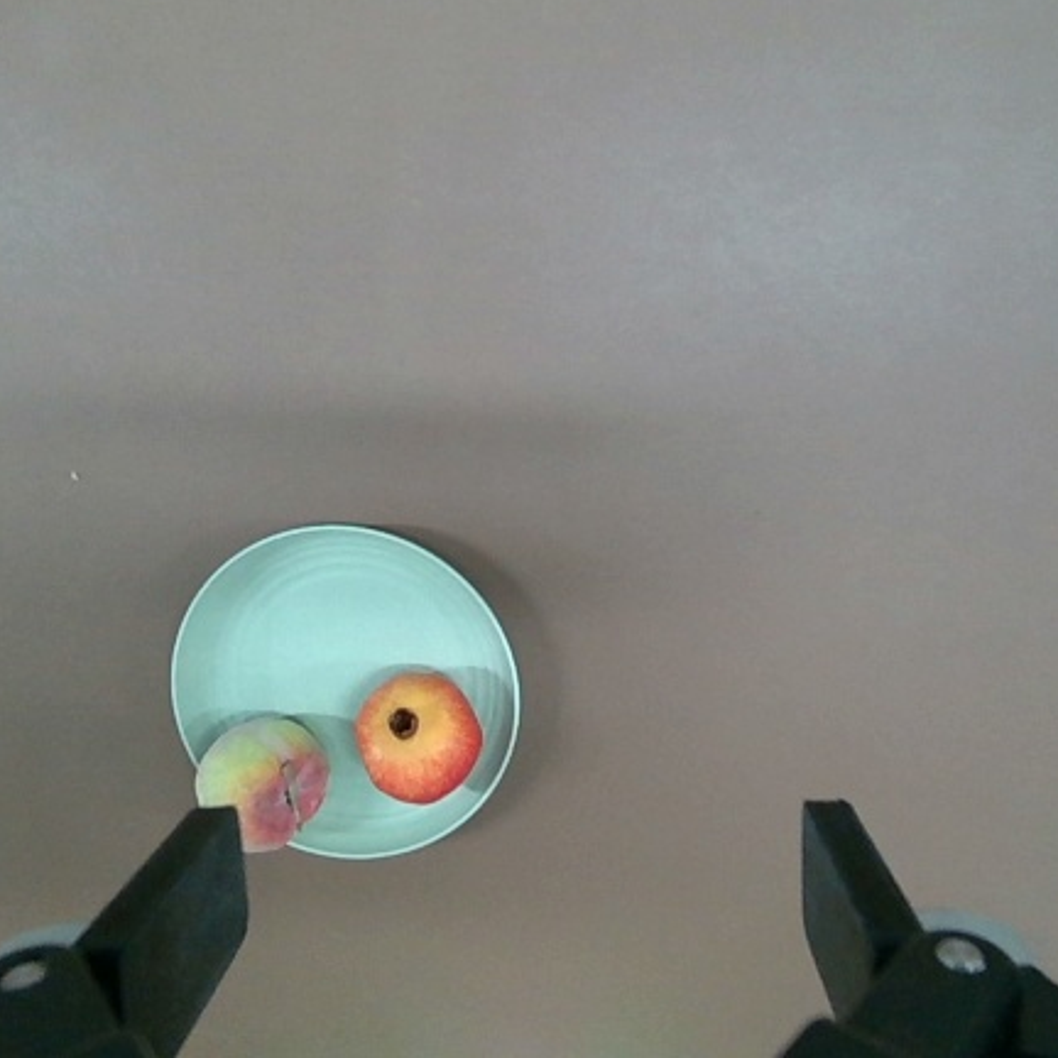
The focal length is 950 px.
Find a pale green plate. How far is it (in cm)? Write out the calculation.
Pixel: (312, 615)
Edge pixels: (217, 573), (483, 800)
Size in the image = √((483 - 217)² + (800 - 573)²) = 350 px
Actual size ≈ 22.3 cm
Distance from the camera = focal length × actual size / size in the image = 950 × 22.3 / 350 = 60.5 cm
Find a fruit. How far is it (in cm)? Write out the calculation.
Pixel: (420, 733)
Edge pixels: (389, 678), (447, 794)
Size in the image = √((447 - 389)² + (794 - 678)²) = 130 px
Actual size ≈ 7.6 cm
Distance from the camera = focal length × actual size / size in the image = 950 × 7.6 / 130 = 55.5 cm
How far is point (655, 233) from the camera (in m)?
0.567
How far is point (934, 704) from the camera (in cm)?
60.7
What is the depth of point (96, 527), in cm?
61.9
